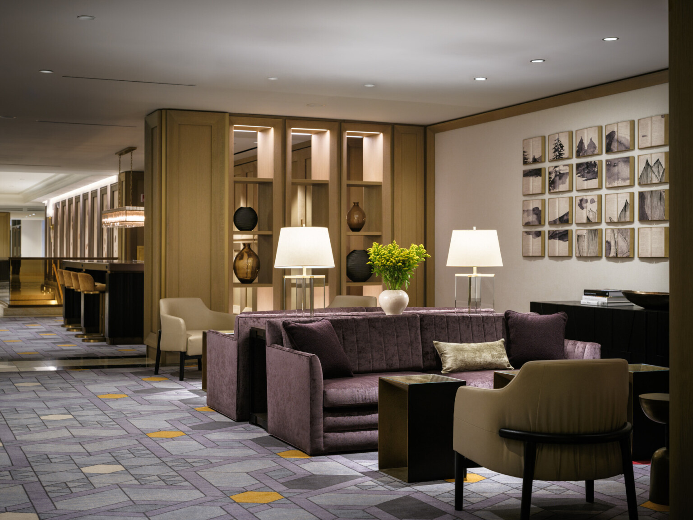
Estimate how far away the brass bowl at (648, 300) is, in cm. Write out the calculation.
Endpoints: (623, 294), (669, 297)
True size ≈ 33.6 cm
Size in pixels = √((669 − 623)² + (297 − 294)²) = 46 px
Focal length ≈ 760 px
Distance from the camera = focal length × true size / size in pixels = 760 × 33.6 / 46 = 555.1 cm
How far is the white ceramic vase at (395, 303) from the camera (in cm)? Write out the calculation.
Endpoints: (378, 301), (408, 301)
True size ≈ 21.3 cm
Size in pixels = 408 − 378 = 30 px
Distance from the camera = focal length × true size / size in pixels = 760 × 21.3 / 30 = 539.6 cm
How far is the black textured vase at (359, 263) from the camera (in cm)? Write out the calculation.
Endpoints: (360, 249), (360, 282)
True size ≈ 37.6 cm
Size in pixels = 282 − 249 = 33 px
Distance from the camera = focal length × true size / size in pixels = 760 × 37.6 / 33 = 865.9 cm
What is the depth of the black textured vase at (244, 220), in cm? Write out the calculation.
Endpoints: (233, 218), (257, 218)
True size ≈ 27.0 cm
Size in pixels = 257 − 233 = 24 px
Distance from the camera = focal length × true size / size in pixels = 760 × 27.0 / 24 = 855.0 cm
